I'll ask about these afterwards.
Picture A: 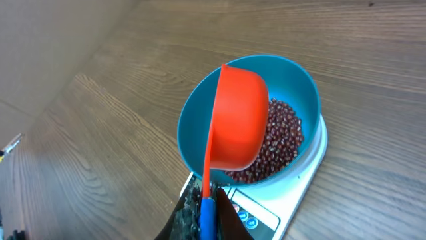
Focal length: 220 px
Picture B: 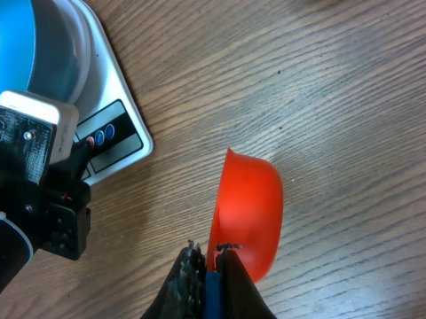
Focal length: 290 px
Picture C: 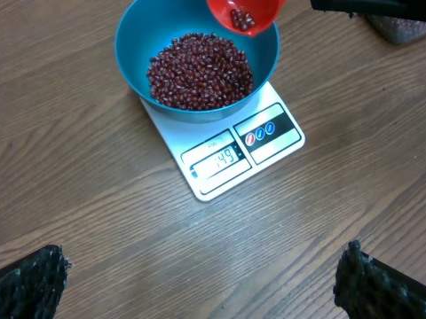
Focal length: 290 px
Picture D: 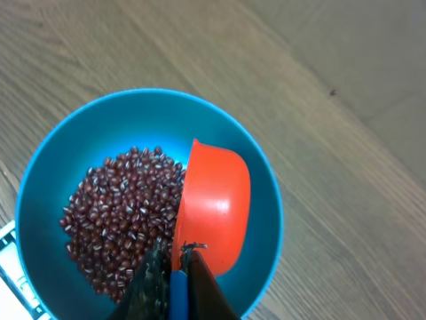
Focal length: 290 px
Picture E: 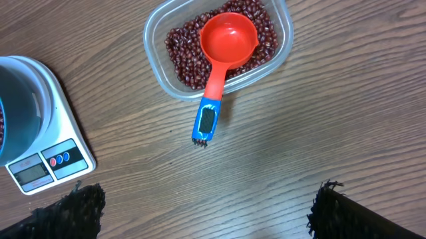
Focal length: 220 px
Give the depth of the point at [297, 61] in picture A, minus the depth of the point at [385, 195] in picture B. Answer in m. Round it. 0.13 m
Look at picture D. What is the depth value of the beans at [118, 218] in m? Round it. 0.21 m
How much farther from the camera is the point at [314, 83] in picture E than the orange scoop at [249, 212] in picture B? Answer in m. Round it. 0.17 m
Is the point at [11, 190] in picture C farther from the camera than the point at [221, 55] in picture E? Yes
